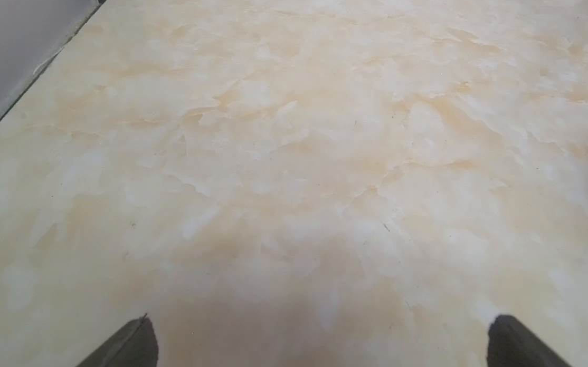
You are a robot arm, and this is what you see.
1. Need to know the nearer one: the spot at column 484, row 0 or the spot at column 367, row 337.
spot at column 367, row 337
2. Which of these two is further from the camera: the spot at column 485, row 15, the spot at column 341, row 192?
spot at column 485, row 15
3. Quick one: depth of the spot at column 84, row 144 (centimetres)? Digits only.
23.2
4. Where along the depth axis is the spot at column 455, row 270, counting from the camera (centimetres)? Digits only.
18.1
